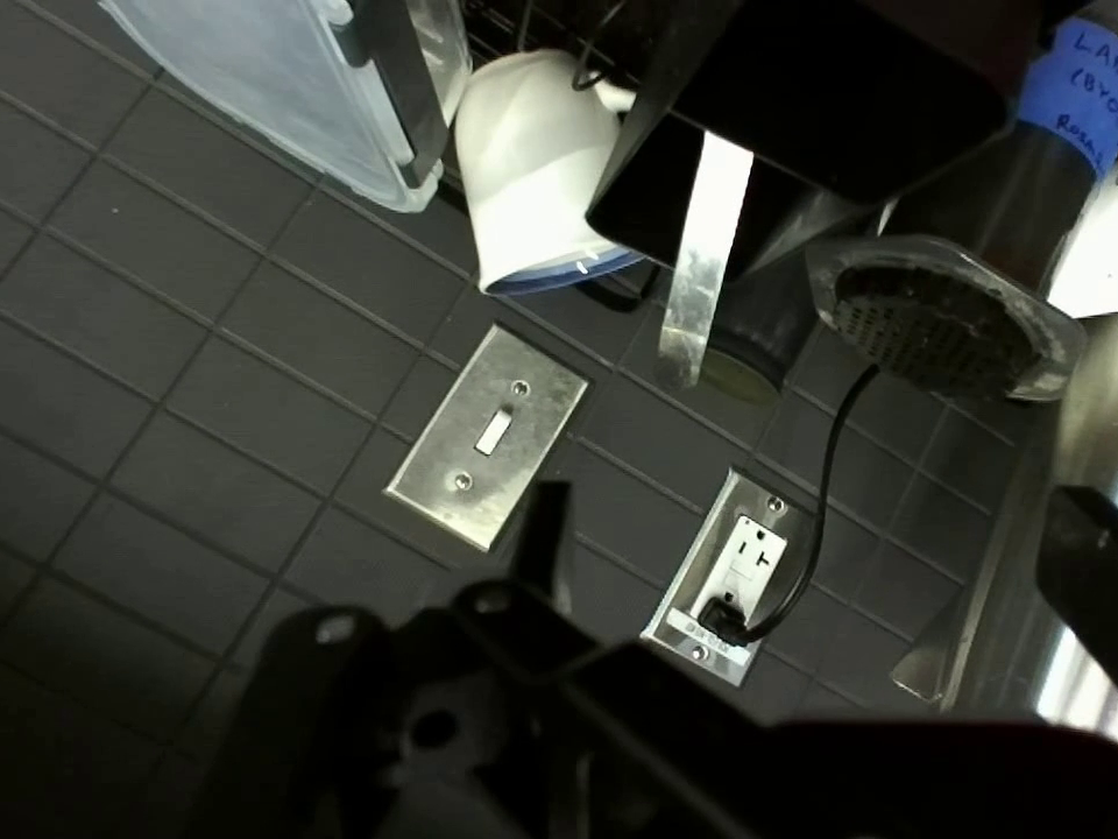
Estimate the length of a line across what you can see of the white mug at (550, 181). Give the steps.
Physical size ≈ 12.0 cm
Edges: (534, 51), (564, 287)
Apparent size = √((564 - 534)² + (287 - 51)²) = 238 px
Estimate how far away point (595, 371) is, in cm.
49.9
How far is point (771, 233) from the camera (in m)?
0.258
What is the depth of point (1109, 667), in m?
0.136
